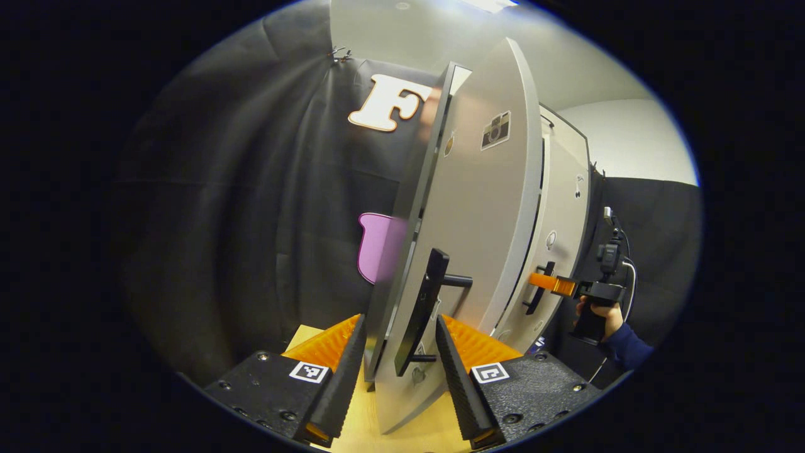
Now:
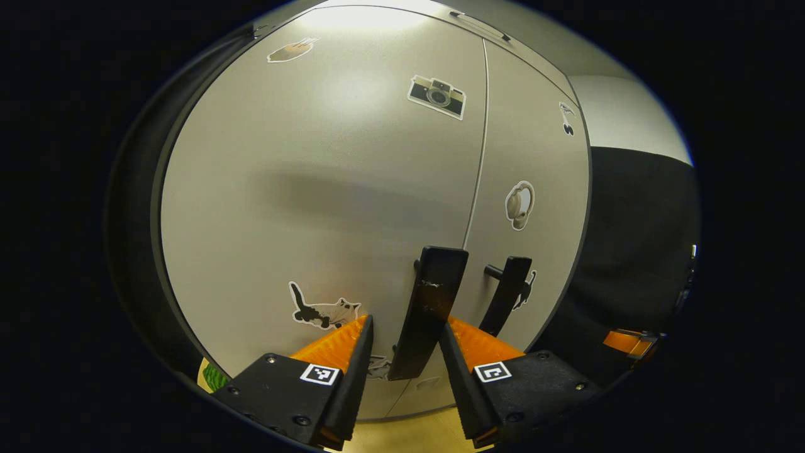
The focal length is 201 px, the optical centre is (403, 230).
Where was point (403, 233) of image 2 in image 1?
[528, 254]
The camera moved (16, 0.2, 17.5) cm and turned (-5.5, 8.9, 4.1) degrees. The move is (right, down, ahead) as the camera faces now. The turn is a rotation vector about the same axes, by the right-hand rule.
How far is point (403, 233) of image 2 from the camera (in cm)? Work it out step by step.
In image 1: (528, 254)
Lens distortion: too large to triangulate
Estimated depth ≈ 13.5 cm
